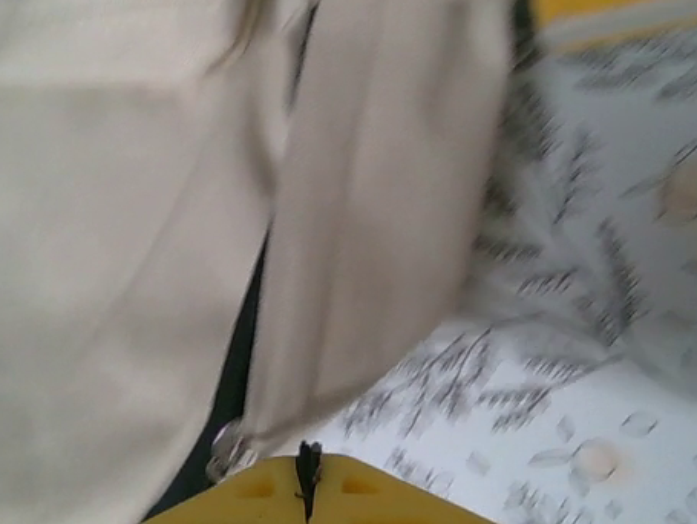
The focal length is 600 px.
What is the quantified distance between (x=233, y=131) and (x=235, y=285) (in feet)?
0.143

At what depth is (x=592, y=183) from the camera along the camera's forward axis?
0.499 ft

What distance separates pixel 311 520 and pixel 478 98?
11.0cm

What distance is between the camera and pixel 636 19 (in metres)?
0.139

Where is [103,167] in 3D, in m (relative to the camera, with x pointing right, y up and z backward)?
(-0.077, 0.030, -0.182)

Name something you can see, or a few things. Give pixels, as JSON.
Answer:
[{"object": "metal slider", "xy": [225, 448]}]

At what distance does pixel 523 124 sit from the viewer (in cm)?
15.8

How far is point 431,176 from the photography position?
0.474ft

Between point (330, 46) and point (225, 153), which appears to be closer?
point (330, 46)

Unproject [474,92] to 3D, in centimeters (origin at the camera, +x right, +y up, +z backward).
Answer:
(3.0, 4.1, -14.7)

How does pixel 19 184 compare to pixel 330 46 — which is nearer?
pixel 330 46

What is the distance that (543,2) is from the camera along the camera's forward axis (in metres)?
0.135

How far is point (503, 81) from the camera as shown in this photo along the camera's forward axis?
149 millimetres

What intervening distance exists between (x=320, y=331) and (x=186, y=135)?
0.078 metres

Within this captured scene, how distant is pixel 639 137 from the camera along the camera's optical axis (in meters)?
0.149

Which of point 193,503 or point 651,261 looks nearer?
point 193,503

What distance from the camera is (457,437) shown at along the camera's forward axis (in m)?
0.162

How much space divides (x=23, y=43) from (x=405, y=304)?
14.9 cm
